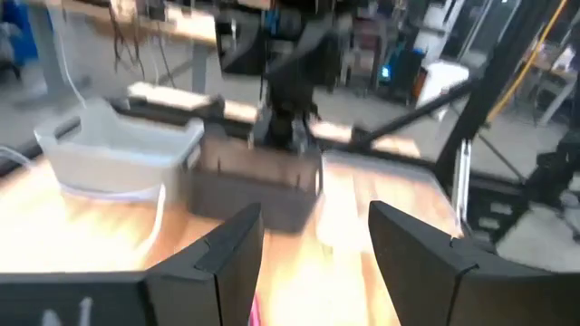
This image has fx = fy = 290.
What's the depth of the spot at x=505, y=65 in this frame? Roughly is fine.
Somewhere near 20 in.
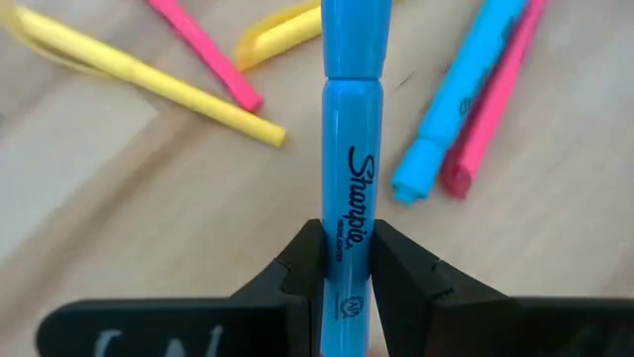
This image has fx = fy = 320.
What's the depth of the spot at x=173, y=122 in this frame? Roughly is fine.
Somewhere near 6 in.
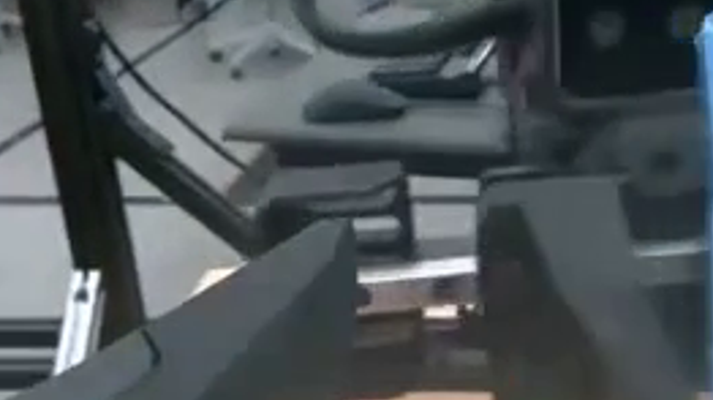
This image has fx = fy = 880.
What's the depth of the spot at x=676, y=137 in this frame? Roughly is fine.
Somewhere near 8 in.
